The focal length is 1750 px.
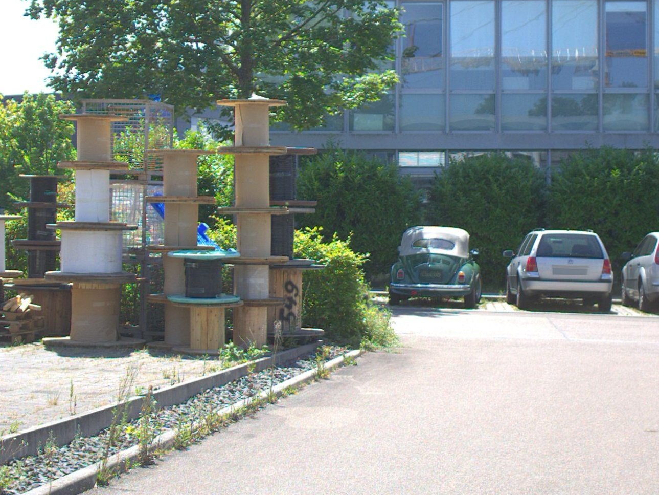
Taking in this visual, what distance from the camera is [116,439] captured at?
1229 cm

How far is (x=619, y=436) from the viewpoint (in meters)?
13.4

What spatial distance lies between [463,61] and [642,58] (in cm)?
420

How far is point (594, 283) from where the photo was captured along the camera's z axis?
103 ft

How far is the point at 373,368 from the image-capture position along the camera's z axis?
1946 centimetres

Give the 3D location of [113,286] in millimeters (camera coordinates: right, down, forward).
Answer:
(-2442, 435, 19771)

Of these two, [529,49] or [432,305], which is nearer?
[432,305]

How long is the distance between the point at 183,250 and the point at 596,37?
948 inches

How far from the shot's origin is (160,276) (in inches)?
814

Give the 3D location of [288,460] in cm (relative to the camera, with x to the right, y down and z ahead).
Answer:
(-28, 144, 1196)

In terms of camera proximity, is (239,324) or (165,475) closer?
(165,475)

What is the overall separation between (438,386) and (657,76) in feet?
84.0

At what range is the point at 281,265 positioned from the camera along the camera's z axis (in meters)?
19.6

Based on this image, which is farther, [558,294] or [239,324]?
[558,294]

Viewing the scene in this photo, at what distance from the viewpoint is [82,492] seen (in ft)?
32.6

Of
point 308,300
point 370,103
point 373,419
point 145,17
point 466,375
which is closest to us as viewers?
point 373,419

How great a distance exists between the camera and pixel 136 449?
1178 cm

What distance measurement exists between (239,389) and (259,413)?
5.72ft

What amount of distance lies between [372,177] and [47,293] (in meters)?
17.5

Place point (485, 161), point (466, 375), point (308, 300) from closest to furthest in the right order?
point (466, 375) < point (308, 300) < point (485, 161)

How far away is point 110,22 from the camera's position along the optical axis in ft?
102

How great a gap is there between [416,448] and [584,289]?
63.1 feet

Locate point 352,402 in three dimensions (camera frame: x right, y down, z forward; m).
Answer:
(0.21, 1.40, 16.04)
